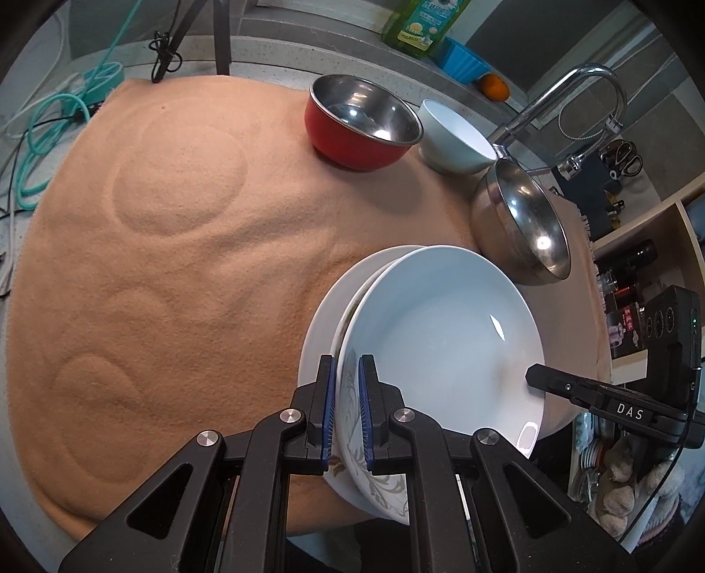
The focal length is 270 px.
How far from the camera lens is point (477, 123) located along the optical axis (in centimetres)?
44.7

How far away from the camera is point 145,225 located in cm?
14.9

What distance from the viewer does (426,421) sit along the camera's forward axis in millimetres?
75

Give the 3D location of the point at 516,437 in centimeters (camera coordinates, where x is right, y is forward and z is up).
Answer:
(12.9, 15.6, -11.1)

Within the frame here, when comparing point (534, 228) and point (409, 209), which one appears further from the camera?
point (534, 228)

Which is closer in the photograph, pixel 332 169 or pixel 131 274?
pixel 131 274

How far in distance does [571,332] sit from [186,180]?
0.536 metres

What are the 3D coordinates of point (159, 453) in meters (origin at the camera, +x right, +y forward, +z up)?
(-0.114, 0.113, -0.097)

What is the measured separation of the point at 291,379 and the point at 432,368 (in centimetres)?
9.2

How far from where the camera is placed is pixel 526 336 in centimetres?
18.3

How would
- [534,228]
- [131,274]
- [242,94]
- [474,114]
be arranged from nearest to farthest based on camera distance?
[131,274] → [242,94] → [534,228] → [474,114]

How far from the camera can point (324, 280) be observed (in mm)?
190

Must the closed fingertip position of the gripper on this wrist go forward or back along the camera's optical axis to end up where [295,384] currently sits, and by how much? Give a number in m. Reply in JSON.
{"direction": "forward", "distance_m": 0.029}

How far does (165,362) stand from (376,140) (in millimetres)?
210

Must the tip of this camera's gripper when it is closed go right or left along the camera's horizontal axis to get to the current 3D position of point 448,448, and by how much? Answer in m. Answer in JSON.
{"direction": "right", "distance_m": 0.029}

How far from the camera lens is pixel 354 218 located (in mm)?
214

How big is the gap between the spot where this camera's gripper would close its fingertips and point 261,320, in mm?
66

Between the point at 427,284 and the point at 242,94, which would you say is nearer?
the point at 427,284

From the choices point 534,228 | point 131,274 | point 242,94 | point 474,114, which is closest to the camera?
point 131,274

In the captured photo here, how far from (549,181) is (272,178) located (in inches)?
28.14

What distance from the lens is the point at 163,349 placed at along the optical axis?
134mm

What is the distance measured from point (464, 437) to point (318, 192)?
0.646 ft

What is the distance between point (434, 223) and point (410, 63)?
343 mm

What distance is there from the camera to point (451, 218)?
0.264 meters

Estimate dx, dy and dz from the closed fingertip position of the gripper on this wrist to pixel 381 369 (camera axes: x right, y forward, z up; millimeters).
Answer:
(20, 21, -9)

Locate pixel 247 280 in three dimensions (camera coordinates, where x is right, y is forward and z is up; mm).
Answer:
(-65, 168, 8)

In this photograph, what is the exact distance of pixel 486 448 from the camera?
2.39 inches
